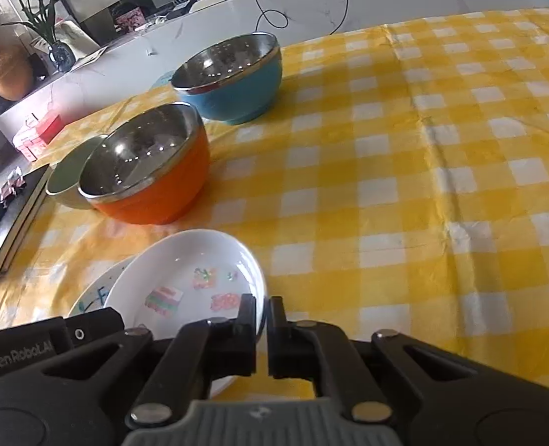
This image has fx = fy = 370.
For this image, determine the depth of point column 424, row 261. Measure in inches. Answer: 8.6
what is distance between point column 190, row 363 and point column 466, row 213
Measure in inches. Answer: 8.5
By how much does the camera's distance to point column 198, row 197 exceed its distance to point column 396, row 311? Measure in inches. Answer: 5.1
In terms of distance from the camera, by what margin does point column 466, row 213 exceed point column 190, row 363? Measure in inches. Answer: 6.1
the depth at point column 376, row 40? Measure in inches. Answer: 17.1
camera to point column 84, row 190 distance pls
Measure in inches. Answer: 11.4
